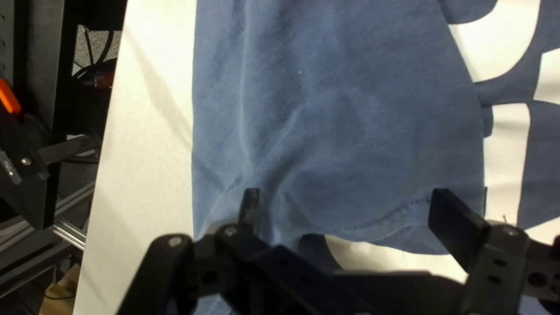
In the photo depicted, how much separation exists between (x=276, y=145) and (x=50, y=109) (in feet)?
0.92

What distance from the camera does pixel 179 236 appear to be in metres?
0.11

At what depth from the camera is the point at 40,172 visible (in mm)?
333

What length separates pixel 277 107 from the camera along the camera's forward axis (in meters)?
0.19

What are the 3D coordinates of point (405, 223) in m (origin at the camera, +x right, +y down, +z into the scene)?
(0.068, 0.036, 0.178)

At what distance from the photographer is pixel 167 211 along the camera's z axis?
304 mm

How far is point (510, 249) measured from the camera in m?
0.10

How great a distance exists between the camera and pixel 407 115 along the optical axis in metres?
0.17

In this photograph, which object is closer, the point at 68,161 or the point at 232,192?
the point at 232,192

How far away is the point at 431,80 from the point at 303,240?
12.0cm

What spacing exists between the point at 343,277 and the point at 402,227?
0.10 meters

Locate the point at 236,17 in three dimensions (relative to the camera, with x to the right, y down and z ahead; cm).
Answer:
(-2.8, -8.7, 19.7)

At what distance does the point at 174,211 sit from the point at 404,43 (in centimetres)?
23.9

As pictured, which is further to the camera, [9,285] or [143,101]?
[9,285]

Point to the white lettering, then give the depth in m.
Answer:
(507, 162), 0.161 m

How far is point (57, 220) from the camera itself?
119.6 centimetres

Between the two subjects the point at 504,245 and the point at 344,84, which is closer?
the point at 504,245

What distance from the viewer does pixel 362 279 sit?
0.09m
